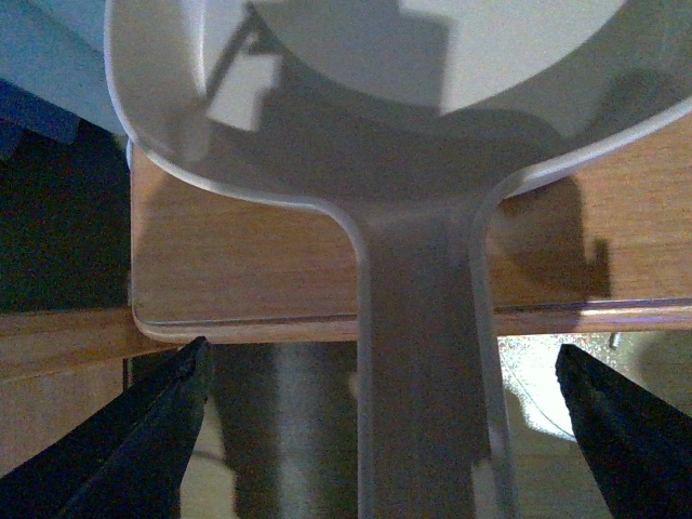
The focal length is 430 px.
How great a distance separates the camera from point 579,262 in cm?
16.7

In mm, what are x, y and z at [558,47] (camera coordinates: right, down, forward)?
(82, -85, 165)

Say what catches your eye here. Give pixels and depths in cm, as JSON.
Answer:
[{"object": "beige plastic dustpan", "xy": [357, 65], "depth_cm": 18.3}, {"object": "wooden desk", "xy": [239, 261], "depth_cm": 19.8}]

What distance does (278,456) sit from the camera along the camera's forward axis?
0.755m

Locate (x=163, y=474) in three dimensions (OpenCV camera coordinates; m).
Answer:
(-0.035, 0.040, 0.083)

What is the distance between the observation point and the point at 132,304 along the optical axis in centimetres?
21.2

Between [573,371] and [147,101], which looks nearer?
[573,371]

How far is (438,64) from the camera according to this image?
17.6 centimetres

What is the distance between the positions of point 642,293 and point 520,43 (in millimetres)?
108

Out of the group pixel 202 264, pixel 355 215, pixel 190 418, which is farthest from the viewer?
pixel 202 264

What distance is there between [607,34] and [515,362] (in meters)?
0.588

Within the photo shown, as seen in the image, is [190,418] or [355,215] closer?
[190,418]

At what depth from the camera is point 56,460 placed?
0.065 metres

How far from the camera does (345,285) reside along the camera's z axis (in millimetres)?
186

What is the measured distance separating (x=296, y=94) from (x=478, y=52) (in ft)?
0.252

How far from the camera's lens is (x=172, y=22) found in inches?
7.57

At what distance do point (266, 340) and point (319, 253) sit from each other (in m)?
0.047

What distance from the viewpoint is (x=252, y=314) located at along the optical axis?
0.195m
